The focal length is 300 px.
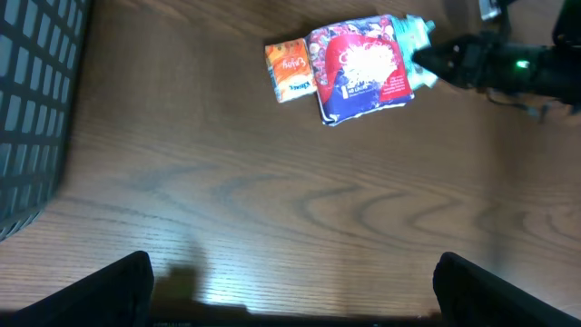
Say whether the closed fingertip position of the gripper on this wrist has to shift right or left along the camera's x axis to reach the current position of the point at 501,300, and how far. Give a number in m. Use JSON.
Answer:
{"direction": "right", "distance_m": 0.048}

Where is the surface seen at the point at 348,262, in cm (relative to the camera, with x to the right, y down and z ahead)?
(8.6, 15.2, 45.4)

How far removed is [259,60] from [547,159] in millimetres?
570

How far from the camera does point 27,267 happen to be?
0.35 metres

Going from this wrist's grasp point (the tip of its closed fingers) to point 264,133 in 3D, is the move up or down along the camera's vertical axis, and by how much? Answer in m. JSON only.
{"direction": "up", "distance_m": 0.076}

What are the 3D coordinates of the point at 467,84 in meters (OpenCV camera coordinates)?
(0.231, -0.105, 0.385)

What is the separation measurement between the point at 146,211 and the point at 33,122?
16.2 centimetres

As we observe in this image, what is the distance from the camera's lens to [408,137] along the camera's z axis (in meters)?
0.48

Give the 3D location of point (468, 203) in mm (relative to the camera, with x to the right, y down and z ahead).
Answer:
(308, 70, 511)

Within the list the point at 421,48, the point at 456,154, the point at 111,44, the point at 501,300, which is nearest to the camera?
the point at 501,300

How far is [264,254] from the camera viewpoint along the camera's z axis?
42.1cm

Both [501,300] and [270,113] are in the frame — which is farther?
[270,113]

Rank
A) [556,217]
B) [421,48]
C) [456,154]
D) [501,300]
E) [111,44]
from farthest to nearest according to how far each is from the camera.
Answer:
[556,217], [456,154], [421,48], [111,44], [501,300]

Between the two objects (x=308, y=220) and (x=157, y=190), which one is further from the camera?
(x=308, y=220)

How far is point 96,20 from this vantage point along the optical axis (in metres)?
0.36

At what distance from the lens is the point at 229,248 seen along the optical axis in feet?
1.34

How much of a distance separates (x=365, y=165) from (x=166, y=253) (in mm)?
311

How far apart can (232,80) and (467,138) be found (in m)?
0.41

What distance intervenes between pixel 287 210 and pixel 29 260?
0.32 m

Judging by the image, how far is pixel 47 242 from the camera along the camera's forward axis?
13.92 inches

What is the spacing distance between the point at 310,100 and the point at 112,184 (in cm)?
28.8

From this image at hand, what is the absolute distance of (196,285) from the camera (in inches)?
15.64

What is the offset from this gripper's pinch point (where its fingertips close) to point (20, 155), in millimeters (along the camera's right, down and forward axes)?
(-230, -41, 152)

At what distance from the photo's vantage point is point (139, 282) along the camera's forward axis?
0.09 metres

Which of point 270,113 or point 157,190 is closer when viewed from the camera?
point 157,190

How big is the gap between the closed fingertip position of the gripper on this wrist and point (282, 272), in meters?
0.35

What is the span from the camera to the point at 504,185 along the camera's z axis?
0.53 m
